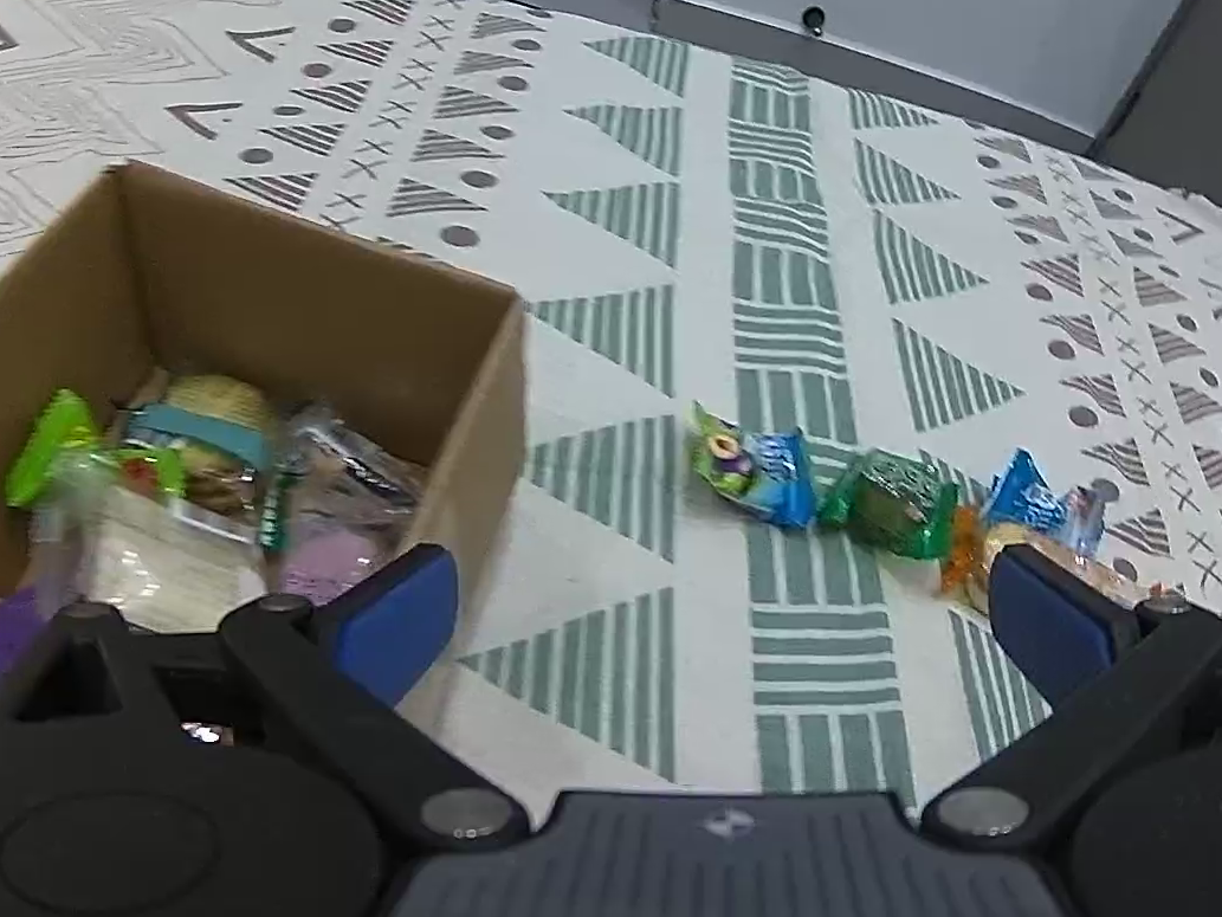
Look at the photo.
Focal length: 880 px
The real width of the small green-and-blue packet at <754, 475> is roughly 3 centimetres.
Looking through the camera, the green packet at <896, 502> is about 32 centimetres away.
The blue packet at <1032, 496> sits 35 centimetres from the camera.
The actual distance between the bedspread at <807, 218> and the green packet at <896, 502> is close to 20 centimetres.
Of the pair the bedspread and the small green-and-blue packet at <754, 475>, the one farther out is the bedspread.
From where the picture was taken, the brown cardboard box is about 20 centimetres away.
